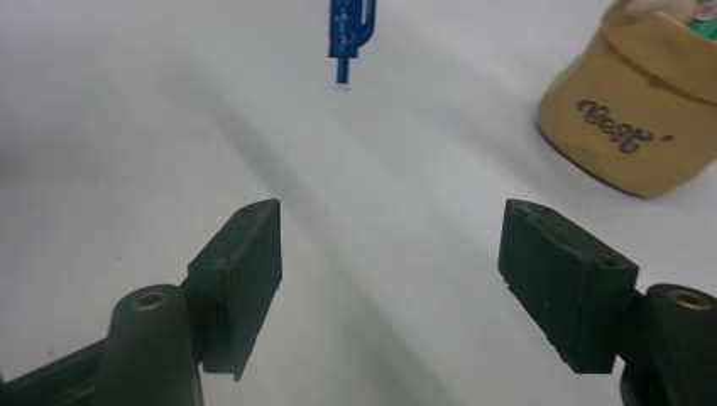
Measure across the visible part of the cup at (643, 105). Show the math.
Real span: about 7.1 cm
Edges: (594, 175), (696, 33)
Span in pixels = sqrt((696 - 594)^2 + (175 - 33)^2) = 175 px
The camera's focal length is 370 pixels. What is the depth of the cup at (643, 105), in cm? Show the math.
Distance from the camera = focal length * real span / span in pixels = 370 * 7.1 / 175 = 15.0 cm
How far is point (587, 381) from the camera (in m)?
0.137
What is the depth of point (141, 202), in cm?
17.9
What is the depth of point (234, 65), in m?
0.237
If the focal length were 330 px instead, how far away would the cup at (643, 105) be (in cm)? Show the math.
Distance from the camera = focal length * real span / span in pixels = 330 * 7.1 / 175 = 13.4 cm
